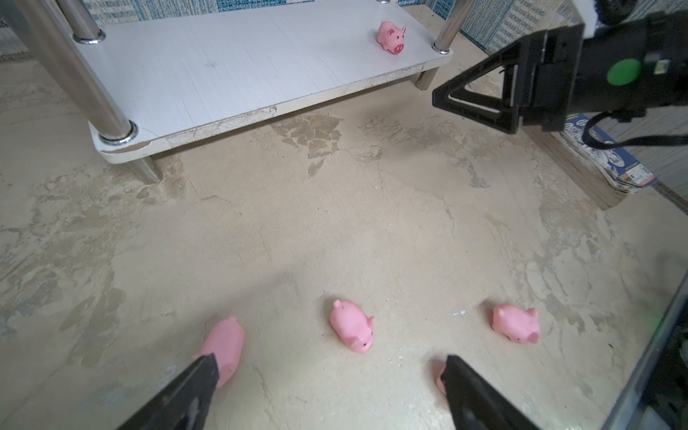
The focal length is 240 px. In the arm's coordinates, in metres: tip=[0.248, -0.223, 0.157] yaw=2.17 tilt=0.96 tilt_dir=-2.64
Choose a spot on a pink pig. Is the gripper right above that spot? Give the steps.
Pink pig: at (349, 321)
Going straight down, the gripper lands at: (306, 345)
Error right in the picture ≈ 0.037 m
Error up in the picture ≈ 0.017 m
Picture right, in the arm's axes = (cos(yaw), sin(yaw)) = (cos(2.17), sin(2.17)) = (-0.564, 0.826)
Picture up, in the arm's axes = (-sin(yaw), cos(yaw)) = (-0.826, -0.564)
Move = error right × picture right + error up × picture up = 0.037 × (-0.564, 0.826) + 0.017 × (-0.826, -0.564) = (-0.035, 0.021) m
Goal = tip + move = (0.248, -0.223) + (-0.035, 0.021) = (0.213, -0.202) m
Distance to move = √((-0.035)² + 0.021²) = 0.041 m
Lined up (within 0.02 m)? 0.041 ≥ 0.02, so no
